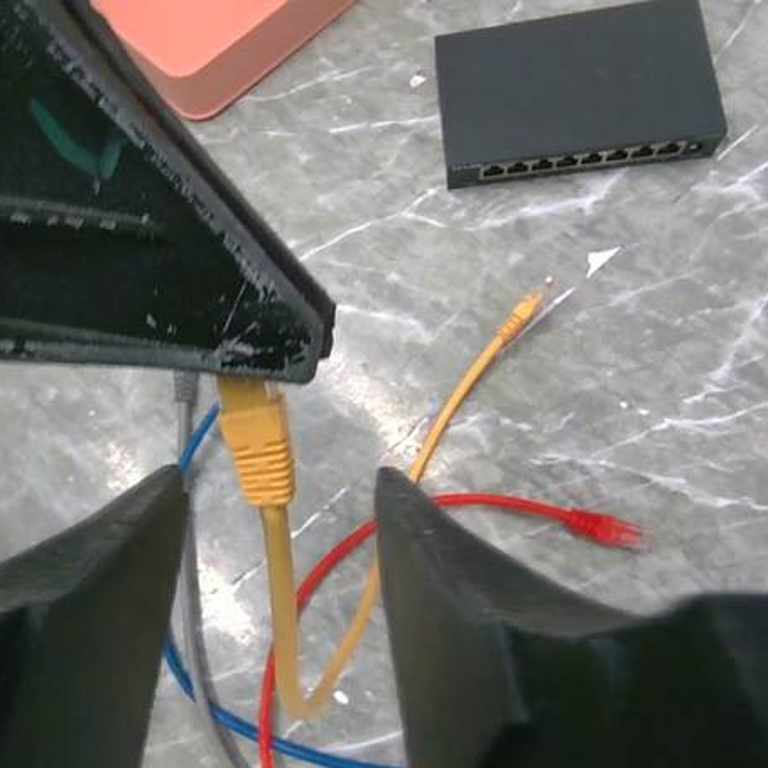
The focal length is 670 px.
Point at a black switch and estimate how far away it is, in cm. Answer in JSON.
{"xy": [576, 85], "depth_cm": 40.2}
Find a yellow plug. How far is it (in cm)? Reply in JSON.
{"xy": [255, 436], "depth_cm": 13.5}
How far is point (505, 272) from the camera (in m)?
0.406
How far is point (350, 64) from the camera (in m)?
0.468
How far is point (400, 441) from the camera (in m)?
0.393
